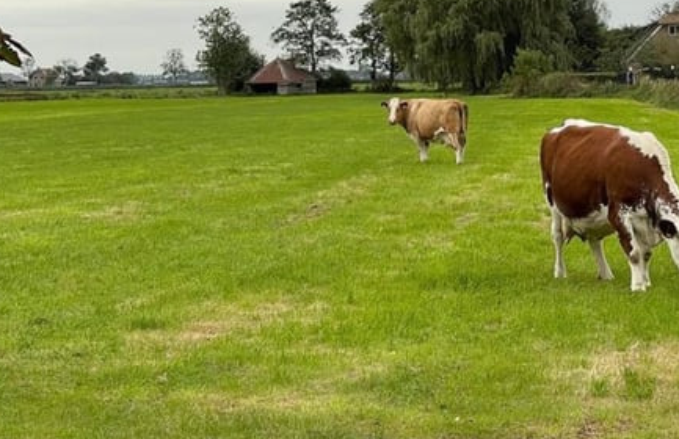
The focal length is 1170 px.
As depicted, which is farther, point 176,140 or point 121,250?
point 176,140

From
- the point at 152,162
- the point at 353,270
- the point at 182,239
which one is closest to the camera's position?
the point at 353,270

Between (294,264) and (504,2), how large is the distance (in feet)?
222

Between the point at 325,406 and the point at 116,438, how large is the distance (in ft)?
4.78

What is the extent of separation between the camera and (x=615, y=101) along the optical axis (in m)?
65.0

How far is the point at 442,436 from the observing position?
293 inches

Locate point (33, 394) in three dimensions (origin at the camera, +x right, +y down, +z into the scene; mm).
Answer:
(-2261, 1291, 8776)

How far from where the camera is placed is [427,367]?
9.11 m

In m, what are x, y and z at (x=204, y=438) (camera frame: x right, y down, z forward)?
(-0.85, 1.39, 7.50)

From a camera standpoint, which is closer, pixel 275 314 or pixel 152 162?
pixel 275 314

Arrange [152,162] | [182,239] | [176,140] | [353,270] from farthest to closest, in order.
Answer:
1. [176,140]
2. [152,162]
3. [182,239]
4. [353,270]

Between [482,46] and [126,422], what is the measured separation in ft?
237

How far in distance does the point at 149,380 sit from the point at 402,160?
19973 mm

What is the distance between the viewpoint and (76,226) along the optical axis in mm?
18141

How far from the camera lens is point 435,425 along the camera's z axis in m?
7.66

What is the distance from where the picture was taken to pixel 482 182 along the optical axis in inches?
905

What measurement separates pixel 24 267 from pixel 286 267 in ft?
10.8

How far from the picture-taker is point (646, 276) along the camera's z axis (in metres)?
11.7

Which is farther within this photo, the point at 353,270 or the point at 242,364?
the point at 353,270

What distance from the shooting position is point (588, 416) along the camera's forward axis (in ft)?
25.4

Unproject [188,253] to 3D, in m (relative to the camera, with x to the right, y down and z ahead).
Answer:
(-1.95, 0.43, 15.26)

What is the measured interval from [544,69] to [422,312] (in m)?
66.4

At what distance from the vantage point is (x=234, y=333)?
10644 millimetres
